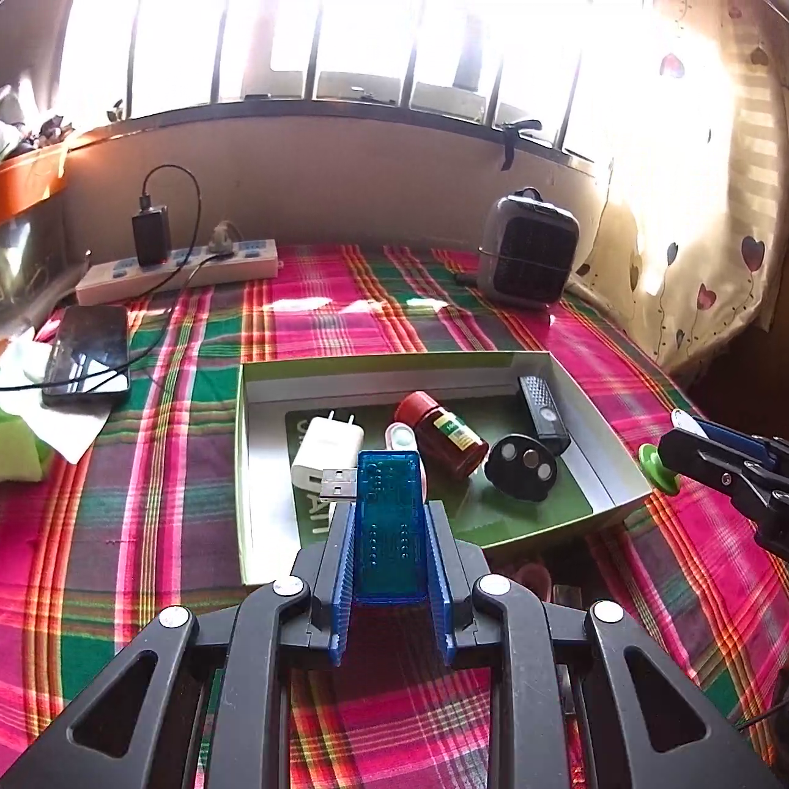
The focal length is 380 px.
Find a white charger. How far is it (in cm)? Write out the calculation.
Location: (330, 445)
Opposite edges: (313, 491), (340, 421)
Apparent size = √((340 - 313)² + (491 - 421)²) = 75 px
True size ≈ 4.4 cm
Distance from the camera = focal length × true size / apparent size = 380 × 4.4 / 75 = 22.3 cm
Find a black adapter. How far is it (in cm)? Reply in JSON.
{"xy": [150, 227], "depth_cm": 32.5}
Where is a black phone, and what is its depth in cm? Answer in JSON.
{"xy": [88, 351], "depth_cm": 24.0}
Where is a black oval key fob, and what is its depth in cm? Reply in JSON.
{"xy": [520, 468], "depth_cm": 22.1}
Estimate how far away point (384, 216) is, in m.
0.52
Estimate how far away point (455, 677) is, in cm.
14.3
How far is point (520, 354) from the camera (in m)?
0.28
